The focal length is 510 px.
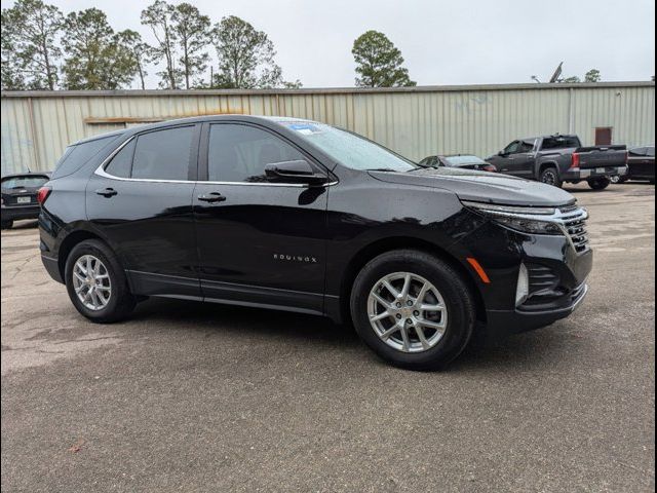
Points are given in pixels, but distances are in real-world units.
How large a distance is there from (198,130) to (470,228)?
2309 millimetres

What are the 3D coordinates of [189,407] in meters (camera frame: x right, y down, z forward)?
(-0.79, 0.91, 2.90)

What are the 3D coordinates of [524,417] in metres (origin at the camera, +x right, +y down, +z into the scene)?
(1.02, 0.89, 2.67)

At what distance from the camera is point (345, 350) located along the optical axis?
3703 mm

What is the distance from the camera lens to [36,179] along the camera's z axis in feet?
42.4

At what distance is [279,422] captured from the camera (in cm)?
271

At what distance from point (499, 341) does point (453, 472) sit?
1.71 meters

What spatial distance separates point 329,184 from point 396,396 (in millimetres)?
1447

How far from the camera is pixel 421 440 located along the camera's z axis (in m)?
2.50

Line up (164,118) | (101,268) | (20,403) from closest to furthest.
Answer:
1. (20,403)
2. (101,268)
3. (164,118)

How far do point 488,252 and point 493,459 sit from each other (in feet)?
3.91

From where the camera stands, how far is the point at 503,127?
20469 mm

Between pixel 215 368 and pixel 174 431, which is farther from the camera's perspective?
pixel 215 368

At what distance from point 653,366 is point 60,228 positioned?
4.75m

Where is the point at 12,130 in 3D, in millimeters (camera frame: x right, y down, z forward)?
(-10408, -3808, 16922)

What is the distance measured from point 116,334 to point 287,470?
2.52 m

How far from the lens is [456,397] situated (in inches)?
114

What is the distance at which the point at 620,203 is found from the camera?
43.2 feet

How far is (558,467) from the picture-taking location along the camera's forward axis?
2.24 m

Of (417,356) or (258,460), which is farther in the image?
(417,356)

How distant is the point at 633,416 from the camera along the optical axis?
8.66 feet

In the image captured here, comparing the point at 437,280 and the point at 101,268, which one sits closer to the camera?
the point at 437,280

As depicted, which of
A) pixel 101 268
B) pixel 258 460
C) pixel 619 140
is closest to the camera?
pixel 258 460
